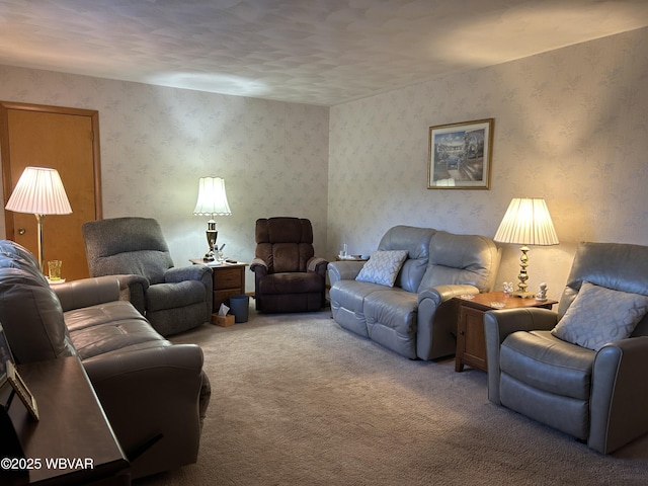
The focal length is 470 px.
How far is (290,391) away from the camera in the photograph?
10.4ft

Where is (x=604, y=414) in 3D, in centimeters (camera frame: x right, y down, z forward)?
(144, 88, 240)

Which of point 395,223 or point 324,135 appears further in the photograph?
point 324,135

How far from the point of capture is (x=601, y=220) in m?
3.39

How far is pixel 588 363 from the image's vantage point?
2484mm

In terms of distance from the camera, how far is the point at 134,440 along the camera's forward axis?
2057 mm

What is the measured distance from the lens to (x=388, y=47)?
139 inches

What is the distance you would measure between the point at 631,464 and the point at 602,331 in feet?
2.28

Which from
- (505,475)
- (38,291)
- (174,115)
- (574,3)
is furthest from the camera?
(174,115)

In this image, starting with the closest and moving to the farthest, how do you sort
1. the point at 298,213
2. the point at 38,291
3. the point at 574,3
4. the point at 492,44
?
the point at 38,291
the point at 574,3
the point at 492,44
the point at 298,213

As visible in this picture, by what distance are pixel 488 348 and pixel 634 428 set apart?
33.1 inches

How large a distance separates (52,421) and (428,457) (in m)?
1.84

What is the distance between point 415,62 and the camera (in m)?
3.98

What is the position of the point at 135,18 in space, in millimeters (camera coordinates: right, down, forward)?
(-1221, -1450, 3023)

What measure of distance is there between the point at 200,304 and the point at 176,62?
2207 millimetres

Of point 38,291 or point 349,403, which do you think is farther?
point 349,403

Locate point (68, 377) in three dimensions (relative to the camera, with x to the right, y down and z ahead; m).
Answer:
(-0.84, 0.44, 1.54)

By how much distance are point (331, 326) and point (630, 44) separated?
333 centimetres

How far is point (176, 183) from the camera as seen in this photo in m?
5.35

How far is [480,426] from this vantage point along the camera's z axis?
8.95ft

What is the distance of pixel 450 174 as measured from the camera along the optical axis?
4.55m

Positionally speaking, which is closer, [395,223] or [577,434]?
[577,434]

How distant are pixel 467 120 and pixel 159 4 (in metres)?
2.81
